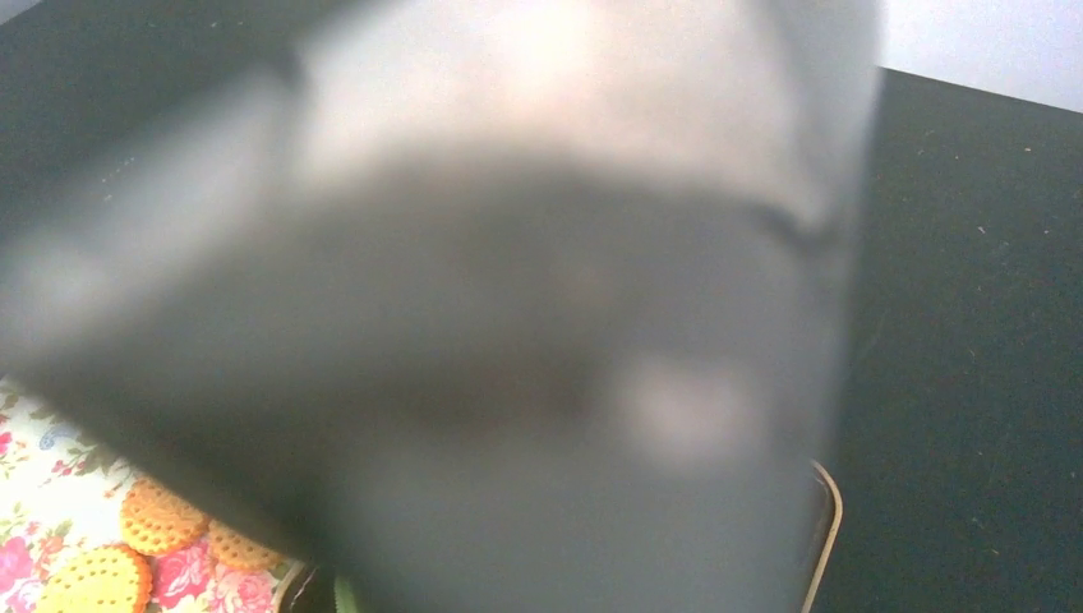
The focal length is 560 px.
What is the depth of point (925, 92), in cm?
47.2
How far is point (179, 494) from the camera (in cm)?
28.0
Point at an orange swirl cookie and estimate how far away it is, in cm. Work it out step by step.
Location: (100, 584)
Edge pixels: (50, 579), (151, 579)
Span in the image = 151 − 50 = 101 px
Actual span ≈ 4.6 cm
Depth = focal length × actual span / span in the image = 560 × 4.6 / 101 = 25.5 cm
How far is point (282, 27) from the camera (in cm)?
52.1
